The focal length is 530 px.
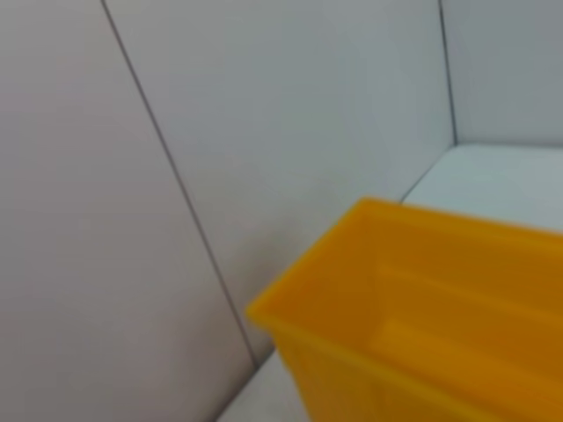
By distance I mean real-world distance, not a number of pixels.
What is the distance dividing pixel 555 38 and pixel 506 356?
1.168ft

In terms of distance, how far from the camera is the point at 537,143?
637 millimetres

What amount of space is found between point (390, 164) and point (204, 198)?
0.27 meters

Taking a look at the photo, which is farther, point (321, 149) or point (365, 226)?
point (321, 149)

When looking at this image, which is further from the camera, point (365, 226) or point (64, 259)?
point (365, 226)

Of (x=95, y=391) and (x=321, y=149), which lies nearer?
(x=95, y=391)

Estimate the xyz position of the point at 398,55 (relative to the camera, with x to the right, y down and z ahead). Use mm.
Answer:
(131, -169, 577)

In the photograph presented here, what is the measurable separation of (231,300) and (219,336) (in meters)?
0.03

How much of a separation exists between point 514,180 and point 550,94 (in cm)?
10.1

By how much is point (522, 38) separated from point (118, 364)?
519mm

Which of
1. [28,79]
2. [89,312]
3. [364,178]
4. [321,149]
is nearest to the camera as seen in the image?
[28,79]

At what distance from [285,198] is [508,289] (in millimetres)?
198

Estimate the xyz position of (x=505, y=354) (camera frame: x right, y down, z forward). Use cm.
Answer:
(16.6, 10.3, 39.2)

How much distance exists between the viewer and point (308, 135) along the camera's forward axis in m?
0.49

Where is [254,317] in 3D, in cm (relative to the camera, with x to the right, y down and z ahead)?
(-1.4, 6.9, 35.0)

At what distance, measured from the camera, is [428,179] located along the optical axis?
0.66 meters

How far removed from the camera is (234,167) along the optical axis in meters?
0.43

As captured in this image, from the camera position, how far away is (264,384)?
46.3 centimetres

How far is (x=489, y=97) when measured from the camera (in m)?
0.64

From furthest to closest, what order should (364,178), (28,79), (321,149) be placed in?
(364,178)
(321,149)
(28,79)

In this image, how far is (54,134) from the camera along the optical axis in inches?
12.52

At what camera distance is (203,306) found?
42.7cm

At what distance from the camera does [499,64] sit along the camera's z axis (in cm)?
61.2
